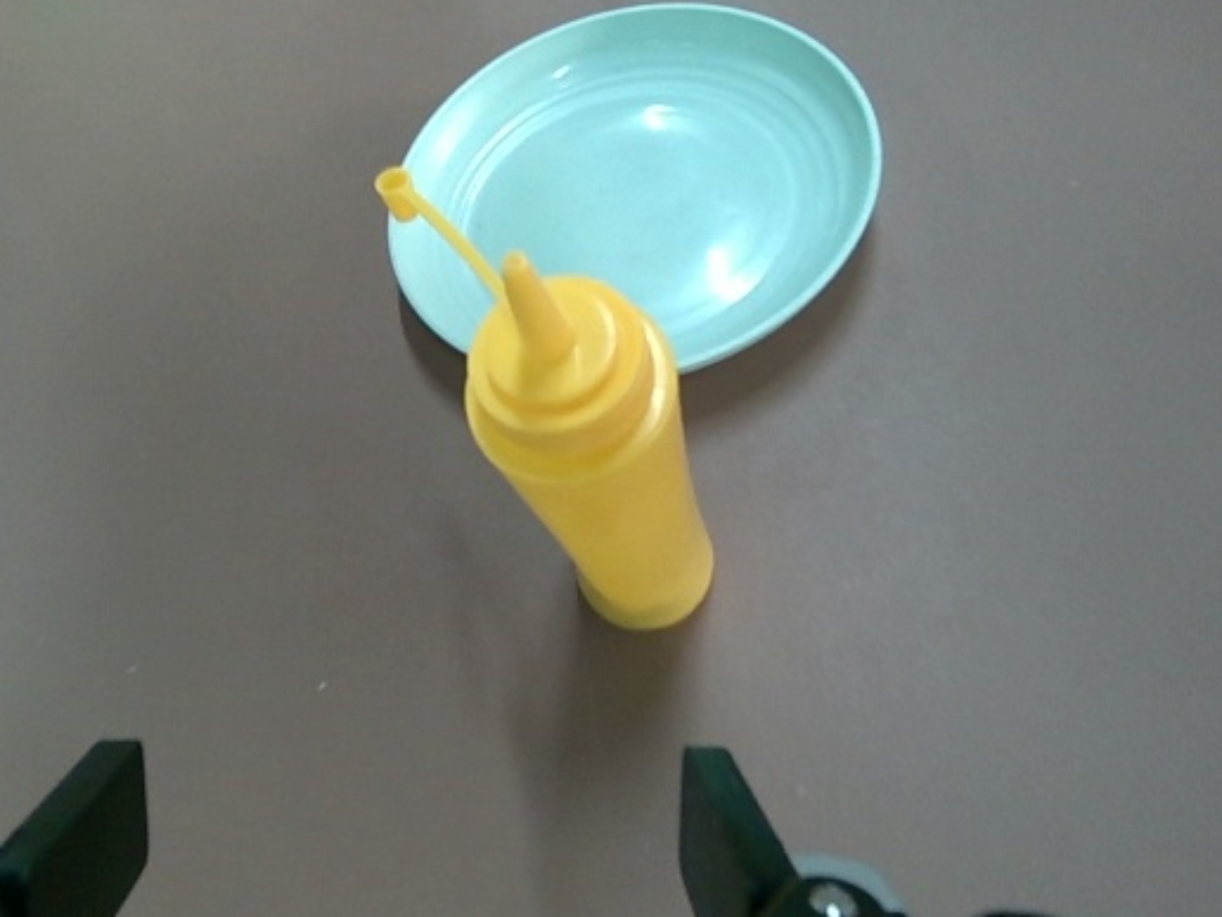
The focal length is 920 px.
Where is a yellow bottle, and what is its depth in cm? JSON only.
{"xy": [593, 453], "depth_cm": 18.6}
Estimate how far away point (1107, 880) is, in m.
0.239
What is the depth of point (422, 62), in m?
0.479
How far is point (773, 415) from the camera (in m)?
0.329
